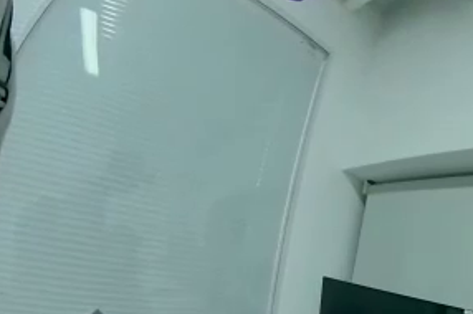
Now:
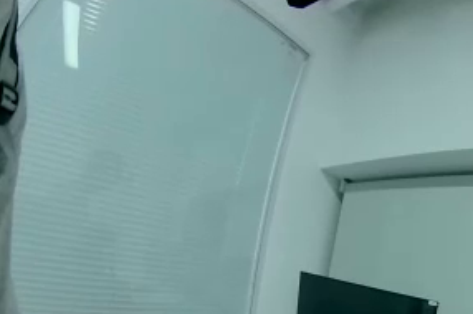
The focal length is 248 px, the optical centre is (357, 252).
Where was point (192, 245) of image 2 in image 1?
[211, 249]
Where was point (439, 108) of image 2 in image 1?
[466, 104]
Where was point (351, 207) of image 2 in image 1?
[375, 209]
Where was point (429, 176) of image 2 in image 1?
[457, 175]
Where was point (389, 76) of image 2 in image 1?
[412, 74]
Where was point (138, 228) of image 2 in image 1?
[155, 232]
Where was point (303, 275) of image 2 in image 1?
[325, 280]
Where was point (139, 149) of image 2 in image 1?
[156, 151]
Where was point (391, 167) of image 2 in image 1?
[417, 167]
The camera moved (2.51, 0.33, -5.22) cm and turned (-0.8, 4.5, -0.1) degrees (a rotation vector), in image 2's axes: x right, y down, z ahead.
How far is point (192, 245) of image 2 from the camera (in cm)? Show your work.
Same point in image 1: (211, 249)
Lens distortion: too large to triangulate
Depth by eye ≈ 91.2 cm
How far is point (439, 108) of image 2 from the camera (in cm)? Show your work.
Same point in image 1: (466, 104)
Lens distortion: too large to triangulate
Depth by eye ≈ 99.1 cm
